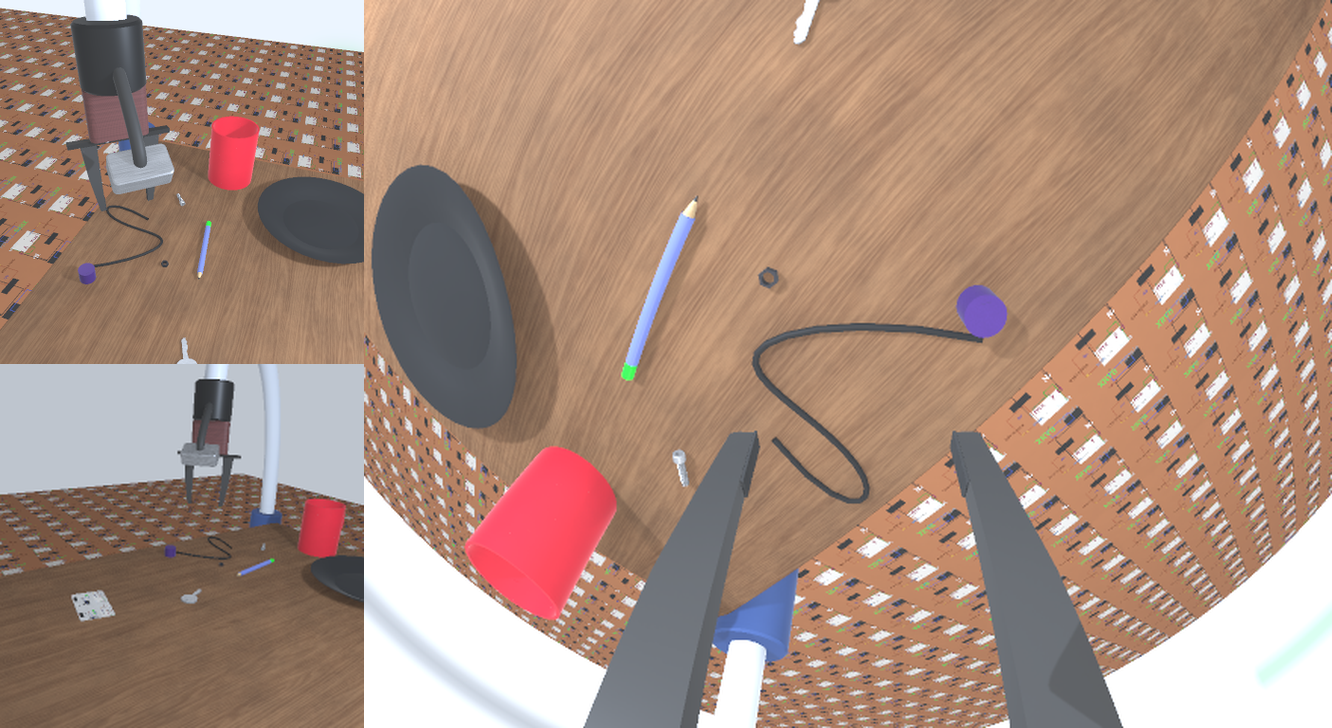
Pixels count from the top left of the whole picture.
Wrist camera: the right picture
**Question:** What is the distance between the camera and the bolt at pixel (681, 466)? A rough figure will do.
**Answer:** Around 27 cm

**Question:** What is the depth value of the pen at pixel (660, 289)? A rough figure will do.
**Answer:** Around 21 cm

**Question:** How far into the scene is the nut at pixel (768, 283), counting from the camera? A rough figure will do.
**Answer:** Around 22 cm

**Question:** Report the depth value at the mug at pixel (544, 531). A rough figure will do.
**Answer:** Around 22 cm

**Question:** Compute the depth of the cap at pixel (981, 312) in camera coordinates. A rough figure will do.
**Answer:** Around 20 cm

**Question:** Quick sanity check: the point at (1053, 95) more than 7.7 cm out from the camera? Answer yes or no.
**Answer:** Yes

**Question:** From the camera, how far is the point at (472, 382)? A rough figure will do.
**Answer:** Around 25 cm

**Question:** does the plate at pixel (445, 298) exceed 10 cm in distance from the camera
Answer yes or no.
**Answer:** Yes

